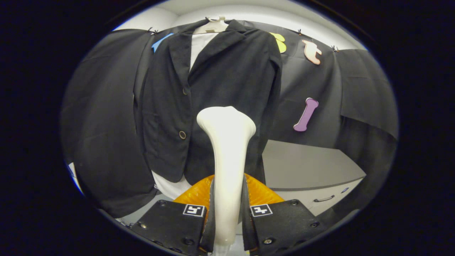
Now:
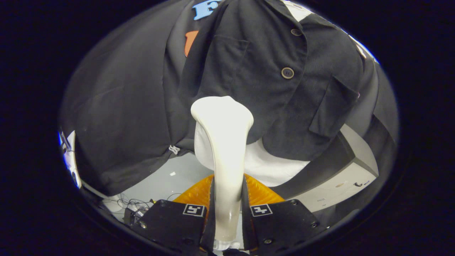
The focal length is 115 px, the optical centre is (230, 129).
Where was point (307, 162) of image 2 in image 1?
hidden
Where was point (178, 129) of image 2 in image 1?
hidden
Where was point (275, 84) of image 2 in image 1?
[175, 144]
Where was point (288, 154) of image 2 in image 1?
hidden
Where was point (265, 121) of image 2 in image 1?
[178, 167]
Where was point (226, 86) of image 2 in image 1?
[154, 148]
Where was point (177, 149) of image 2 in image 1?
hidden
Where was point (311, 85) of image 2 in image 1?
[198, 139]
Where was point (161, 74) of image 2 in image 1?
[134, 122]
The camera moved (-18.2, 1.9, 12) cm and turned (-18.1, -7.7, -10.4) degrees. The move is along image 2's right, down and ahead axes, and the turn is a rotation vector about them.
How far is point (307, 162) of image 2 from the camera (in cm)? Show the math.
Same point in image 1: hidden, so can't triangulate
Depth by eye ~ 23.0 cm
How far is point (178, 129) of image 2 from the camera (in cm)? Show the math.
Same point in image 1: hidden, so can't triangulate
Depth by eye ~ 109.1 cm
